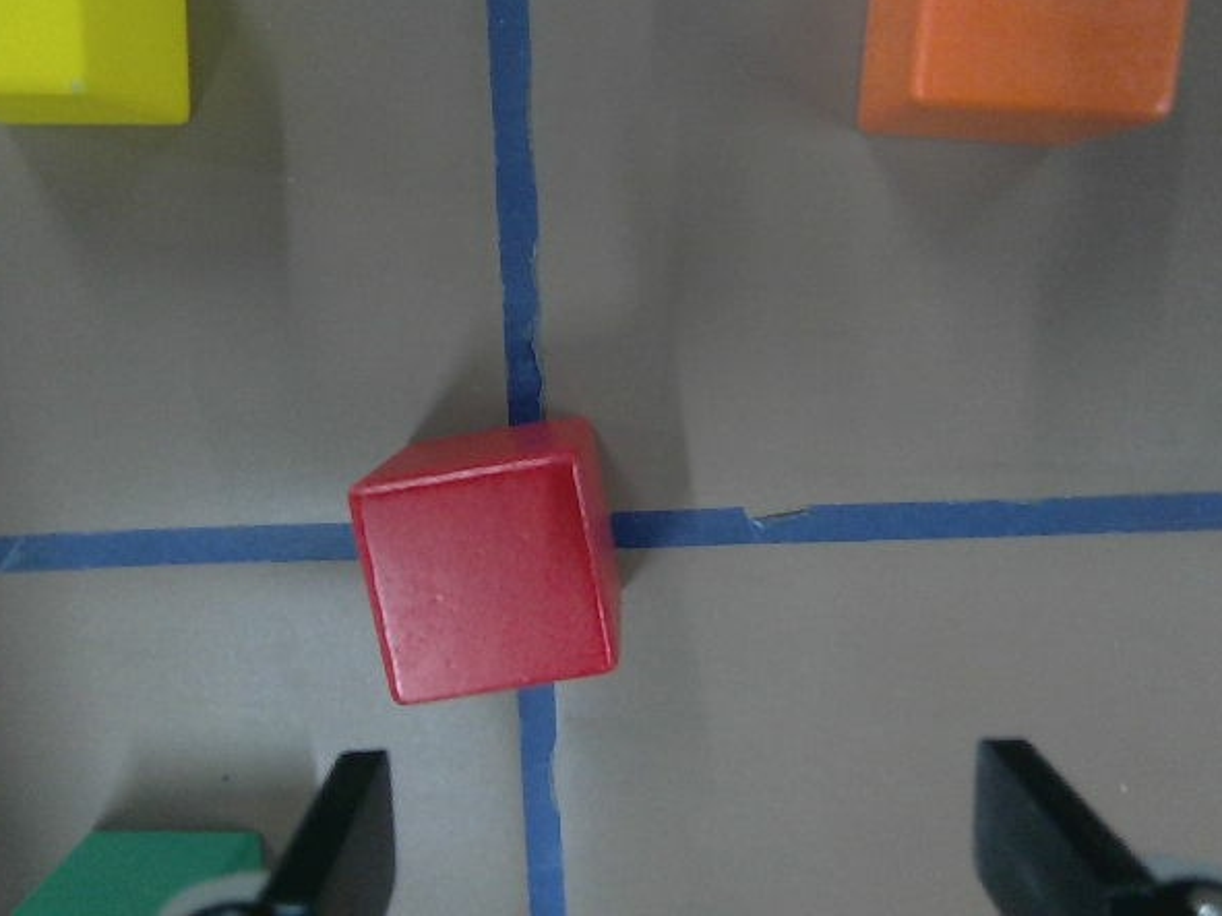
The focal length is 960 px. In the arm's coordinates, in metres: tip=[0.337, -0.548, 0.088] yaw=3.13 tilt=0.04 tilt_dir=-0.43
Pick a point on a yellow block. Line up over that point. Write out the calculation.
Yellow block: pixel (60, 15)
Spot straight below the gripper: (664, 607)
Gap right in the picture: about -0.115 m
Gap up in the picture: about 0.136 m
Picture right, in the arm's axes = (cos(yaw), sin(yaw)) = (cos(3.13), sin(3.13)) = (-1.000, 0.012)
Picture up, in the arm's axes = (-sin(yaw), cos(yaw)) = (-0.012, -1.000)
Move = gap right * picture right + gap up * picture up = -0.115 * (-1.000, 0.012) + 0.136 * (-0.012, -1.000) = (0.113, -0.137) m
Target = tip + move = (0.337, -0.548) + (0.113, -0.137) = (0.450, -0.685) m
Distance to move = sqrt(0.113^2 + (-0.137)^2) = 0.178 m
Lined up before moving (within 0.02 m)? 0.178 >= 0.02, so no
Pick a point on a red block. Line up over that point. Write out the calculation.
Red block: pixel (484, 528)
Spot straight below the gripper: (664, 607)
Gap right in the picture: about -0.037 m
Gap up in the picture: about 0.033 m
Picture right, in the arm's axes = (cos(yaw), sin(yaw)) = (cos(3.13), sin(3.13)) = (-1.000, 0.012)
Picture up, in the arm's axes = (-sin(yaw), cos(yaw)) = (-0.012, -1.000)
Move = gap right * picture right + gap up * picture up = -0.037 * (-1.000, 0.012) + 0.033 * (-0.012, -1.000) = (0.037, -0.033) m
Target = tip + move = (0.337, -0.548) + (0.037, -0.033) = (0.374, -0.581) m
Distance to move = sqrt(0.037^2 + (-0.033)^2) = 0.050 m
Lined up before moving (within 0.02 m)? 0.050 >= 0.02, so no
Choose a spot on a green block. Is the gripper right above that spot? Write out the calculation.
Green block: pixel (116, 873)
Spot straight below the gripper: (664, 607)
Gap right in the picture: about -0.141 m
Gap up in the picture: about -0.063 m
Picture right, in the arm's axes = (cos(yaw), sin(yaw)) = (cos(3.13), sin(3.13)) = (-1.000, 0.012)
Picture up, in the arm's axes = (-sin(yaw), cos(yaw)) = (-0.012, -1.000)
Move = gap right * picture right + gap up * picture up = -0.141 * (-1.000, 0.012) + (-0.063) * (-0.012, -1.000) = (0.142, 0.061) m
Target = tip + move = (0.337, -0.548) + (0.142, 0.061) = (0.479, -0.487) m
Distance to move = sqrt(0.142^2 + 0.061^2) = 0.155 m
Lined up (within 0.02 m)? 0.155 >= 0.02, so no
